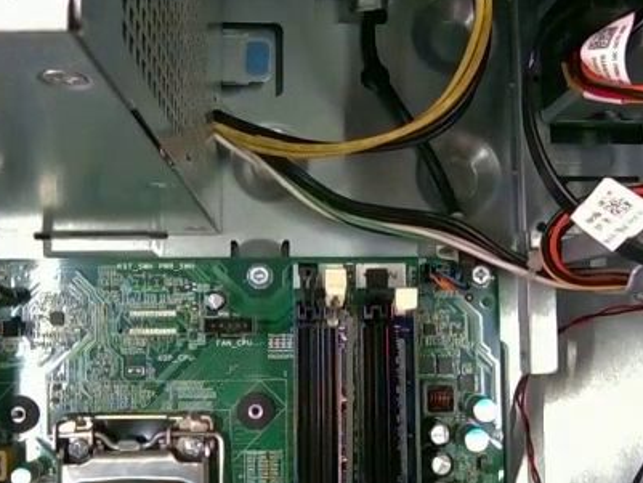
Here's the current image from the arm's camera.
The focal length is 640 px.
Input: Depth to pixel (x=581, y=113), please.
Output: 0.214 meters
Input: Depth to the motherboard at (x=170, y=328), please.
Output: 0.203 meters
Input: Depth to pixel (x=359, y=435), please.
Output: 0.193 meters
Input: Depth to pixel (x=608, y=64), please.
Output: 0.162 meters
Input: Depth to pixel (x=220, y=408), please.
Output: 0.200 meters
